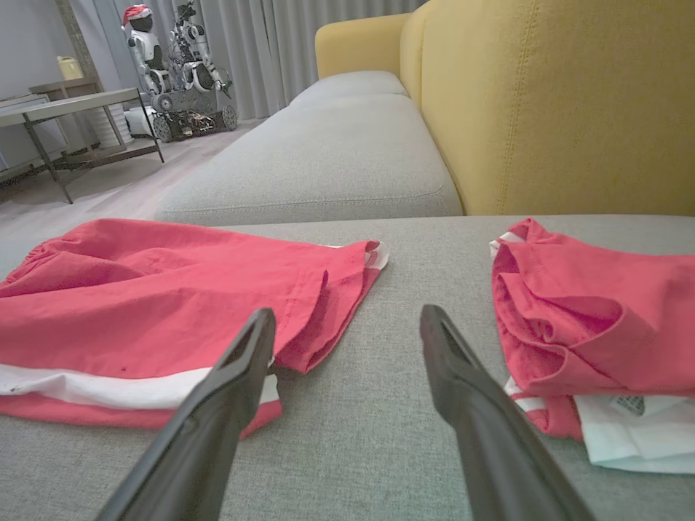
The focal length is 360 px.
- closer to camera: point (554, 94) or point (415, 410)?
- point (415, 410)
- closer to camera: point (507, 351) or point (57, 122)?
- point (507, 351)
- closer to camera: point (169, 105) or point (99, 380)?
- point (99, 380)
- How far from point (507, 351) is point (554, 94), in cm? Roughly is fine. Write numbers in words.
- thirty-nine centimetres
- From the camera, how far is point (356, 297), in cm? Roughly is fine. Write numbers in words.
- twenty-six centimetres
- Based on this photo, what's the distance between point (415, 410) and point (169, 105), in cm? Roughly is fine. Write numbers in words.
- three hundred fifty-five centimetres
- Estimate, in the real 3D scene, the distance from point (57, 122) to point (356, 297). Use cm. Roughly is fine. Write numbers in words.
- three hundred twenty-four centimetres
